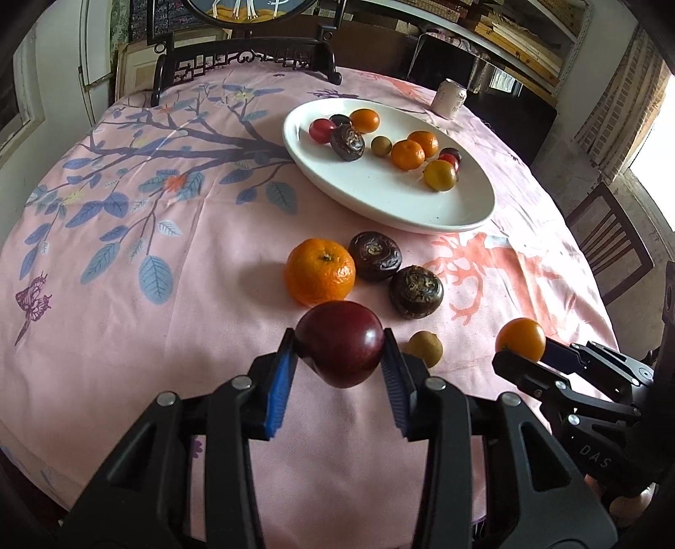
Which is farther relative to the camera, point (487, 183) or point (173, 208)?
point (487, 183)

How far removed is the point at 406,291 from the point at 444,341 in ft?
0.170

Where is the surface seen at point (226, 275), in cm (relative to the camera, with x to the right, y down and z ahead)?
(-7.7, 0.5, 16.8)

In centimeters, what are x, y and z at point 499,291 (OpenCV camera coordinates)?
(16.0, 2.3, 21.9)

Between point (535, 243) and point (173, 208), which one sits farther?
point (535, 243)

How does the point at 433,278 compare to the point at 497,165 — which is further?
the point at 497,165

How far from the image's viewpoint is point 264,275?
17.6 centimetres

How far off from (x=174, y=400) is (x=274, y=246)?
0.460ft

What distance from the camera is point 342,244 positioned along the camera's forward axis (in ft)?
0.681

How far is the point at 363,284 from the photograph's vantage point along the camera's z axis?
18.8cm

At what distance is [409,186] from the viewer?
0.870 ft

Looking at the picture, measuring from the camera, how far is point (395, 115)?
33.2 centimetres

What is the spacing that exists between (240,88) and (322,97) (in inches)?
5.83

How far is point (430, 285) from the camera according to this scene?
0.175 metres

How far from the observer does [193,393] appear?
0.398 feet

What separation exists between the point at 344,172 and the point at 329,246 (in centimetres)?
12.1

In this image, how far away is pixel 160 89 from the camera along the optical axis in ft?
1.002

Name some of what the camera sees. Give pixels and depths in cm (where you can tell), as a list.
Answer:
- wooden chair [611,245]
- dark red plum [339,343]: 10.0 cm
